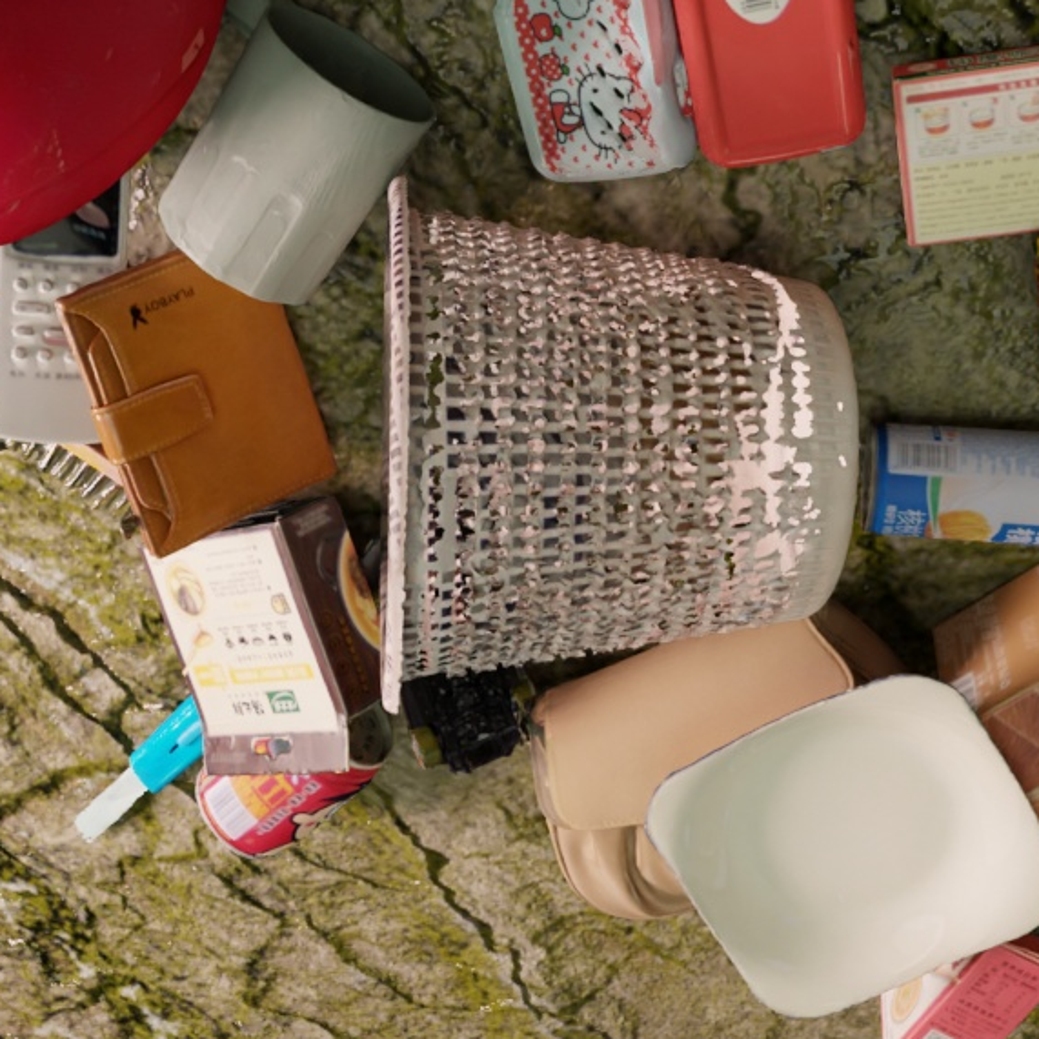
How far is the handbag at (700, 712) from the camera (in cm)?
84.9
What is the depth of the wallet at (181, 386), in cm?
77.8
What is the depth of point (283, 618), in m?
0.802
